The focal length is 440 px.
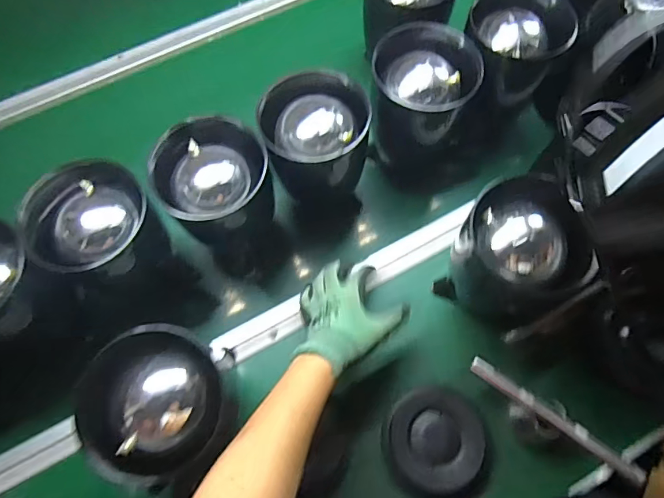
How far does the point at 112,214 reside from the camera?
503mm

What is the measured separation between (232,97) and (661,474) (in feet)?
2.952

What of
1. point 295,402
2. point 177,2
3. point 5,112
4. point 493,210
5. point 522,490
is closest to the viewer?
point 295,402

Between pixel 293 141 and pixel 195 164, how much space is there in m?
0.118

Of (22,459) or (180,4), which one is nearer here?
(22,459)

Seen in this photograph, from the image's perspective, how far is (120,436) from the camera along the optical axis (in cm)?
40.3

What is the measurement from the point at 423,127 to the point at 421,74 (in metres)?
0.070

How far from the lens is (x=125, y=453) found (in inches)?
15.62

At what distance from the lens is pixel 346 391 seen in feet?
1.833

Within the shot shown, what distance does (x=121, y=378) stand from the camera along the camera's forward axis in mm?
418

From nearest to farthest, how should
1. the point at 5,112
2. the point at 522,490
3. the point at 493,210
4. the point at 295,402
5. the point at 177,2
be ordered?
the point at 295,402, the point at 493,210, the point at 522,490, the point at 5,112, the point at 177,2

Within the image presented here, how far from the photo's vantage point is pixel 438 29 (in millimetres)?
545

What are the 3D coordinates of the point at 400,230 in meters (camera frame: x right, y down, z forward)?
(0.114, -0.030, 0.742)

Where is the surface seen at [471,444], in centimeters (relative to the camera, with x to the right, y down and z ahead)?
(16.3, 22.8, 51.8)

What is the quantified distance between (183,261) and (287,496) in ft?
1.115

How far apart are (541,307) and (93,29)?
0.927 meters

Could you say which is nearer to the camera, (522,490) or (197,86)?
(522,490)

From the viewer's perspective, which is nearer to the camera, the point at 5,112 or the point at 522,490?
the point at 522,490

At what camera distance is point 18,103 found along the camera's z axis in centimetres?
75.3

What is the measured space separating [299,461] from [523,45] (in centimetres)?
56.2

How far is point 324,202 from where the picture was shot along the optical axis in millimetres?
730

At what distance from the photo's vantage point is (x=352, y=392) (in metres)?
0.560

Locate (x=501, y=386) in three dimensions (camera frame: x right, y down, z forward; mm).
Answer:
(195, 158, 510)
